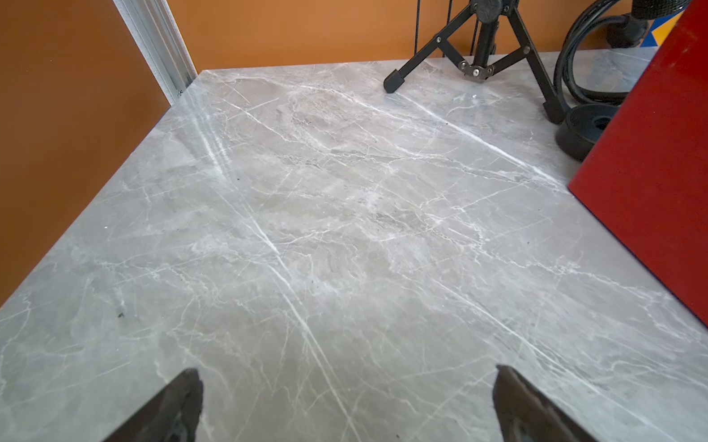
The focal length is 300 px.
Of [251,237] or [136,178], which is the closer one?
[251,237]

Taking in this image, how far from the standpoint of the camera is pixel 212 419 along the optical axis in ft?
0.504

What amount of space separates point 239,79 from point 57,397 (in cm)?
35.4

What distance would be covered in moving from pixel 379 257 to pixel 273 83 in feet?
0.926

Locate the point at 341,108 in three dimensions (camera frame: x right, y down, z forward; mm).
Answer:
(-15, -117, 331)

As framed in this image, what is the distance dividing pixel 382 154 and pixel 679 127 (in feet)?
0.612

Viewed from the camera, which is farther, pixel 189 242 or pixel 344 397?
pixel 189 242

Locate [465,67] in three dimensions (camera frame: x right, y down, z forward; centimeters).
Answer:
(12.2, -15.8, 32.8)

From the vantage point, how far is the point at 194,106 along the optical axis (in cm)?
35.7

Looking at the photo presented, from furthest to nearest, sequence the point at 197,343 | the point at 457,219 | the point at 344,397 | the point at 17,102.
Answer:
the point at 17,102
the point at 457,219
the point at 197,343
the point at 344,397

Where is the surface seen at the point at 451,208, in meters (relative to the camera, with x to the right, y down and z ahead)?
(0.074, -0.010, 0.231)

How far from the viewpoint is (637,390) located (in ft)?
0.492

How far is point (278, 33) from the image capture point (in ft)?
1.289

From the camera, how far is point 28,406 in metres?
0.162

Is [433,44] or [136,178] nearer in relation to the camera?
[136,178]

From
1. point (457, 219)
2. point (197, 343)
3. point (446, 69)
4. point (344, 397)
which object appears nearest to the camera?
point (344, 397)

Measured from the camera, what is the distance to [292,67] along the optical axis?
0.405 m

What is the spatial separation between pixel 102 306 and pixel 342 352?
164mm

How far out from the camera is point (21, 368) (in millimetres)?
176

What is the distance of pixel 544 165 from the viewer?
253mm

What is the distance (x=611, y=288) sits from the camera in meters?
0.183

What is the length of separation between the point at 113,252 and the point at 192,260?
0.066 meters

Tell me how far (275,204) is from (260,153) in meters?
0.071
